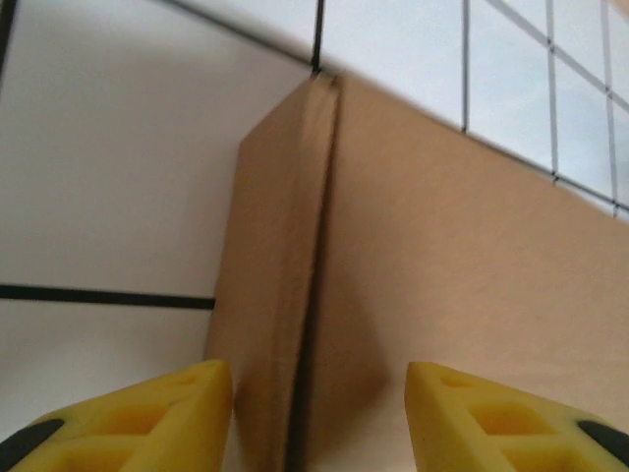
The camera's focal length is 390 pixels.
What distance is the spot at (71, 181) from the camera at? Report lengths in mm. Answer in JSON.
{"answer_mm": 110}
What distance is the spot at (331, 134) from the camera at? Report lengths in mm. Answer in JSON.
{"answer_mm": 96}
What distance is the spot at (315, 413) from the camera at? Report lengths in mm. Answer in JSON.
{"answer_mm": 83}
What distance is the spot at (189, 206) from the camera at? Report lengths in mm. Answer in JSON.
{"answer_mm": 128}
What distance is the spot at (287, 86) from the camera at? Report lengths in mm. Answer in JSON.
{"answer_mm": 153}
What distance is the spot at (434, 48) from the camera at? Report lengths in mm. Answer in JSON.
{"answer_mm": 208}
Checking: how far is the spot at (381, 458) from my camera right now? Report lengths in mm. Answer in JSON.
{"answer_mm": 92}
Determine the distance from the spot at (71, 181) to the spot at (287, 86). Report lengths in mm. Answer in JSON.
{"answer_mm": 85}
